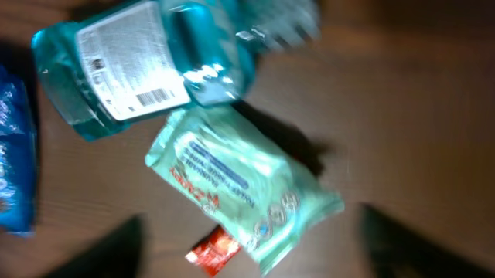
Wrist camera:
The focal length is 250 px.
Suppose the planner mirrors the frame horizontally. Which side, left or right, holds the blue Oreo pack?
Right
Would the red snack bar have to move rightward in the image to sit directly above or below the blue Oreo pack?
No
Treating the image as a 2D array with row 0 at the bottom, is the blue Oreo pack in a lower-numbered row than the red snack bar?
No
